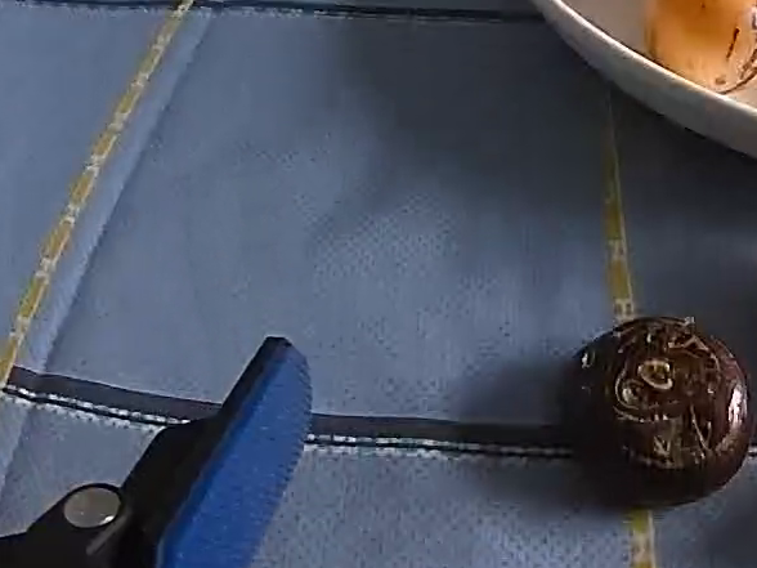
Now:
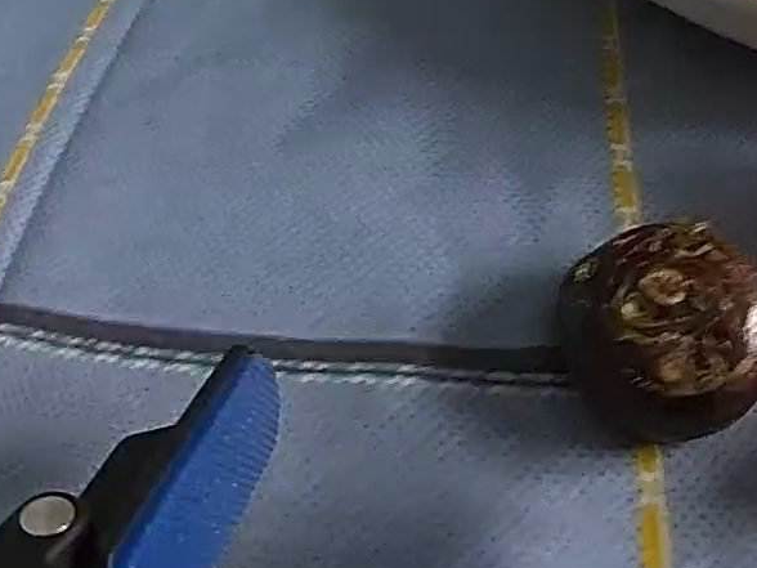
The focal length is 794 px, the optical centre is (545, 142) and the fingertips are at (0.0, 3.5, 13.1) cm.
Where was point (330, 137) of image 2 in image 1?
[350, 231]
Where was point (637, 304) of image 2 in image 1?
[633, 389]
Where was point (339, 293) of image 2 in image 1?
[364, 374]
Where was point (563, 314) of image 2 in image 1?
[567, 398]
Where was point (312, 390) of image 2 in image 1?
[343, 461]
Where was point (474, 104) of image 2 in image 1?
[482, 203]
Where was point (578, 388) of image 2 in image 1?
[580, 461]
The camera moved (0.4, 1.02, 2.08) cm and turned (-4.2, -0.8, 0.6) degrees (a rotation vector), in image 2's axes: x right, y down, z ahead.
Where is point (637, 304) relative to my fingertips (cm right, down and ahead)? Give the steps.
In image 1: (633, 389)
Lens distortion: too large to triangulate
Depth by eye ≈ 13.9 cm
Right of the camera = (x - centre x) · depth / focal length = (637 - 545) · 13.9 / 794 = 1.6 cm
Down from the camera = (y - centre y) · depth / focal length = (304 - 142) · 13.9 / 794 = 2.8 cm
Offset = (right, down, depth) - fingertips = (1.6, 2.8, 13.9) - (0.0, 3.5, 13.1) = (1.6, -0.7, 0.8) cm
If I closed now, would that point be between the fingertips? maybe
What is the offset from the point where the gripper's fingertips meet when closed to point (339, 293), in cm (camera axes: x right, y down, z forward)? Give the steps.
In image 1: (364, 374)
Lens distortion: small
With the camera's turn undone = (364, 374) rotated by (4.2, 0.8, -0.6) degrees = (381, 313)
Shift in x = 381 - 339 = 42 px
Pixels from centre = 381 - 545 = -164 px
Depth = (focal length · move right - pixels from centre · move ahead) / shift = (794 · 0.4 - (-164) · 2.08) / 42 = (317.6 - (-341.12)) / 42 = 658.72 / 42 = 15.7 cm
Right of the camera ≈ -4.2 cm
Down from the camera ≈ 3.1 cm
Offset = (right, down, depth) - fingertips = (-4.2, 3.1, 15.7) - (0.0, 3.5, 13.1) = (-4.2, -0.4, 2.6) cm
If I closed now, would that point be between the fingertips? no
